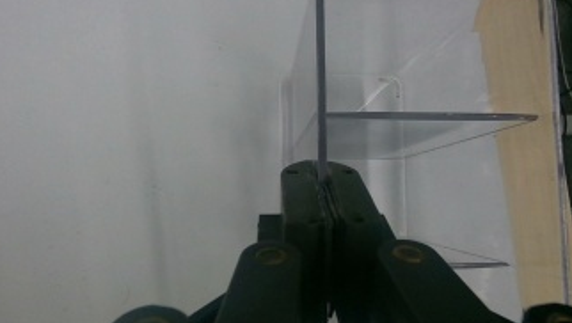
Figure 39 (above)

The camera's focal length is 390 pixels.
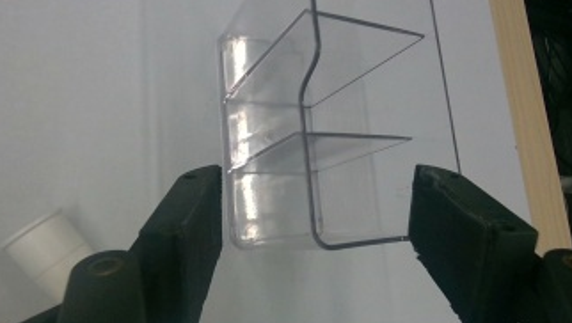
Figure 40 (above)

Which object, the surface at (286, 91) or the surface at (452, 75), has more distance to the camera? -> Comparing the surface at (452, 75) and the surface at (286, 91), the more distant object is the surface at (452, 75).
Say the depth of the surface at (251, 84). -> In camera coordinates, the surface at (251, 84) has a depth of 7.2 in.
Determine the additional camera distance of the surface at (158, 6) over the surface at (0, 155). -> Depth-wise, the surface at (158, 6) exceeds the surface at (0, 155) by 2.0 in.
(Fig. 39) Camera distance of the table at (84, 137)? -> The estimated depth of the table at (84, 137) from the camera is 6.4 in.
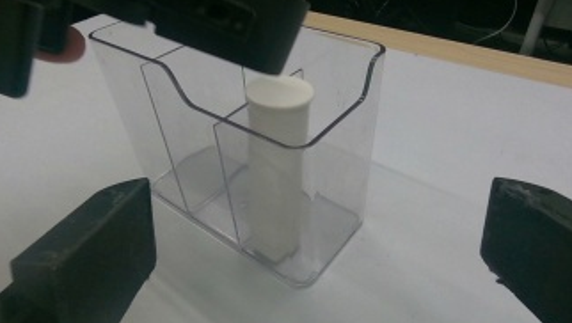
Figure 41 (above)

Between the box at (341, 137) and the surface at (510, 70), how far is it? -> Measured in 3D, the distance from the surface at (510, 70) to the box at (341, 137) is 12.4 in.
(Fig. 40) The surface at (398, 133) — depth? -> The depth at the surface at (398, 133) is 7.0 in.
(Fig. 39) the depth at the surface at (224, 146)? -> The z-distance from the camera to the surface at (224, 146) is 7.3 in.
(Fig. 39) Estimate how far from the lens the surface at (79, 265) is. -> The range from the camera to the surface at (79, 265) is 6.1 in.
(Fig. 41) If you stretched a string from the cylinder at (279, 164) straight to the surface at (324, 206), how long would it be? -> Measured point to point, the cylinder at (279, 164) and the surface at (324, 206) are 1.3 in apart.
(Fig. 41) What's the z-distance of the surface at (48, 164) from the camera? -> The surface at (48, 164) lies at roughly 10.8 in from the camera.
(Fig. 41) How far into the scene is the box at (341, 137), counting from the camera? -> The depth at the box at (341, 137) is 5.8 in.
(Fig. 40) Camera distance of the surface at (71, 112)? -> The distance from the camera to the surface at (71, 112) is 7.3 in.
